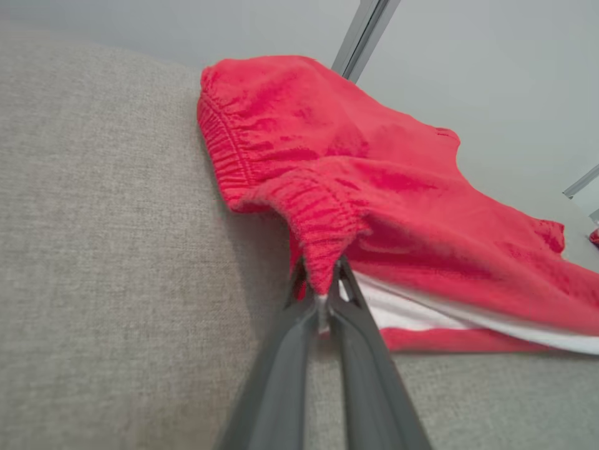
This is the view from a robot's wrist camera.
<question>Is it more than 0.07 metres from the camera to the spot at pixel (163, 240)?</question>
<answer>yes</answer>
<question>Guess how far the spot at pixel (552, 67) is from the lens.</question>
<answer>0.66 metres.</answer>
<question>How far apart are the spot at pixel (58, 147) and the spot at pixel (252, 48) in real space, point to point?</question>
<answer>The distance is about 0.47 metres.</answer>
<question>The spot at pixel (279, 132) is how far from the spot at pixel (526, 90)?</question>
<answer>roughly 0.82 metres</answer>
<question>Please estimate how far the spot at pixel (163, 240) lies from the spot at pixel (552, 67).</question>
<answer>The distance is about 0.92 metres.</answer>
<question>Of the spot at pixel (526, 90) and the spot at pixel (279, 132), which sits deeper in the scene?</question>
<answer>The spot at pixel (526, 90).</answer>
